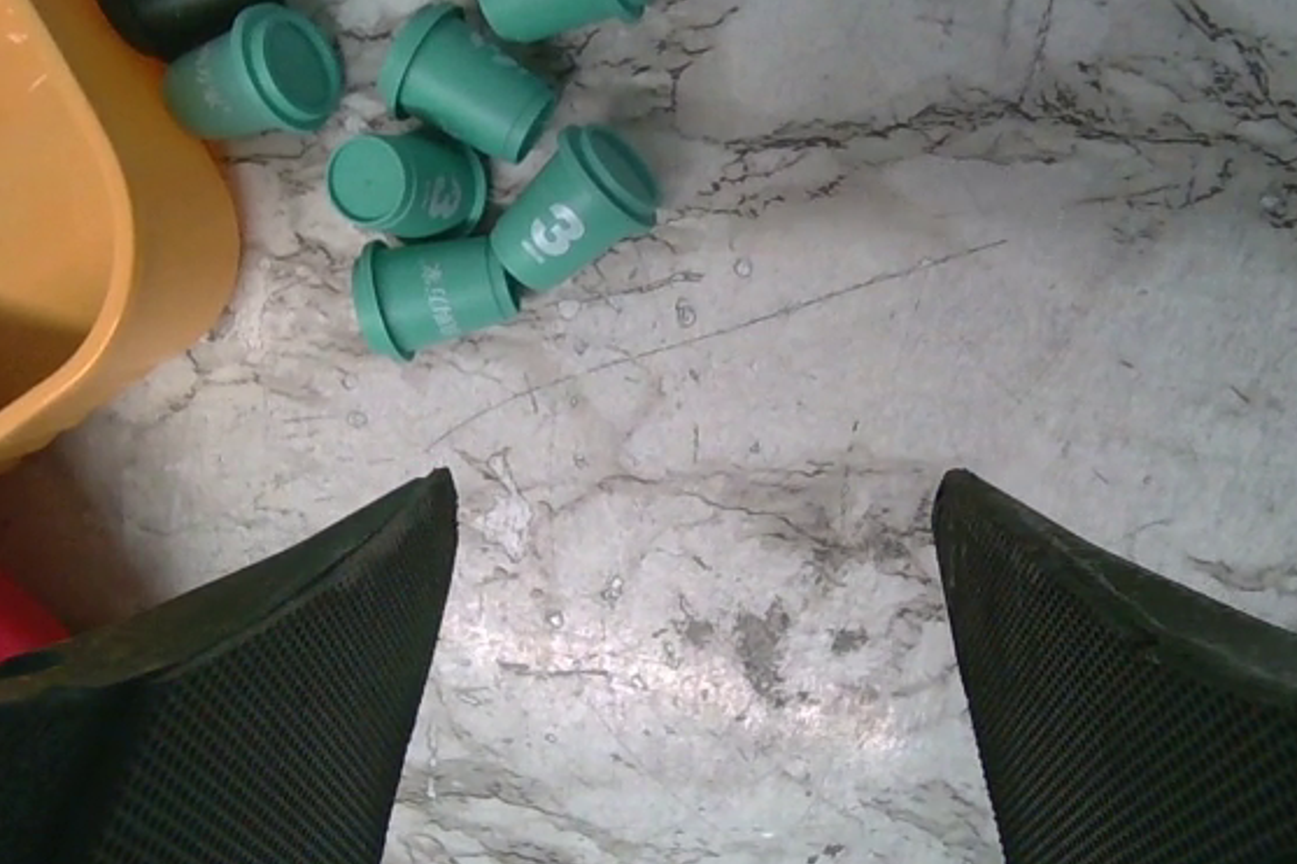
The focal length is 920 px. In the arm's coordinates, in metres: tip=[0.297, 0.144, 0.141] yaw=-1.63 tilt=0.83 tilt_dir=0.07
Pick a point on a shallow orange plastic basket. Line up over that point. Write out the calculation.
Shallow orange plastic basket: pixel (80, 259)
Where the gripper would land: (754, 427)
Error right in the image ≈ -0.225 m
Error up in the image ≈ 0.055 m
Image right, in the arm's axes = (cos(yaw), sin(yaw)) = (cos(-1.63), sin(-1.63)) = (-0.059, -0.998)
Image up, in the arm's axes = (-sin(yaw), cos(yaw)) = (0.998, -0.059)
Move = error right × image right + error up × image up = -0.225 × (-0.059, -0.998) + 0.055 × (0.998, -0.059) = (0.068, 0.221) m
New position = tip + move = (0.297, 0.144) + (0.068, 0.221) = (0.365, 0.365) m
Length of the move = √(0.068² + 0.221²) = 0.231 m
Lined up before moving (within 0.02 m)? 0.231 ≥ 0.02, so no
